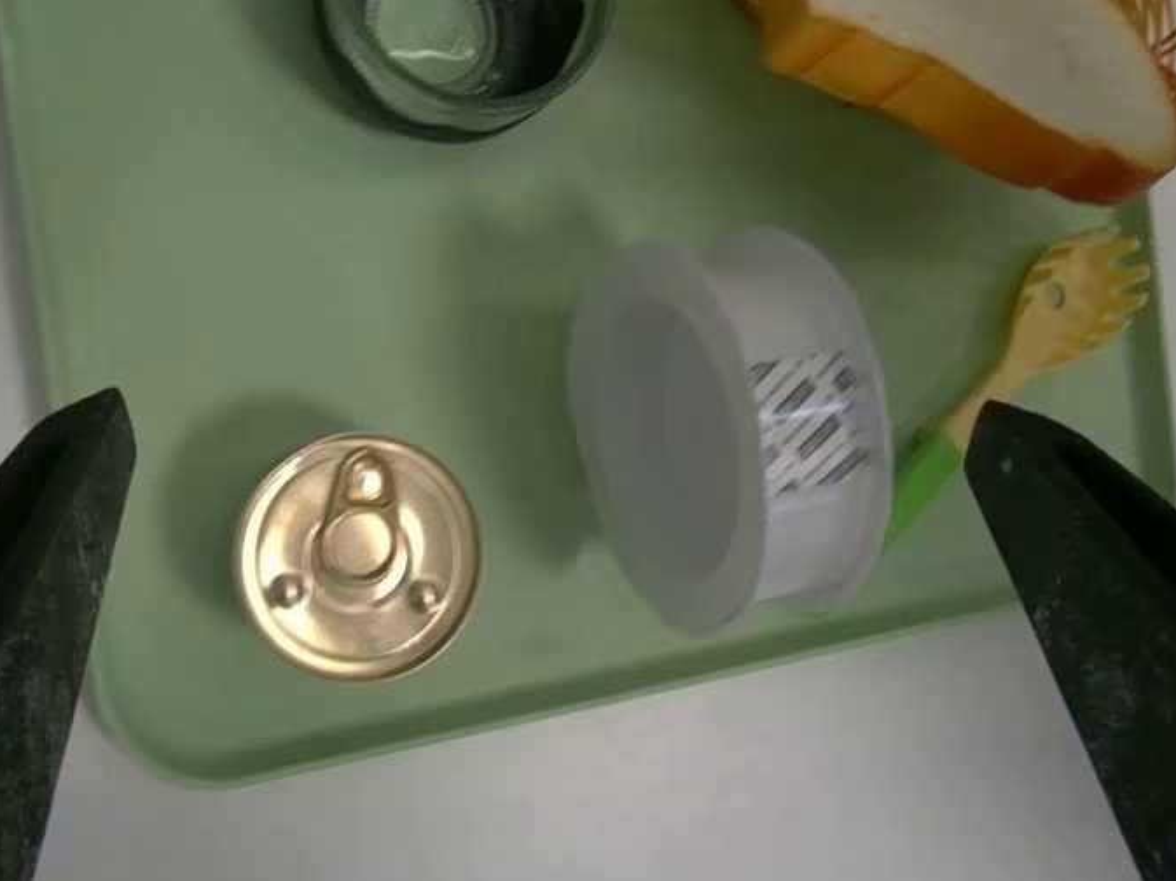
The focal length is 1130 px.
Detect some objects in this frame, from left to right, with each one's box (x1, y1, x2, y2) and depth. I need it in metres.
1. gold tin can: [234, 434, 481, 682]; 0.296 m
2. wooden fork: [884, 227, 1152, 549]; 0.397 m

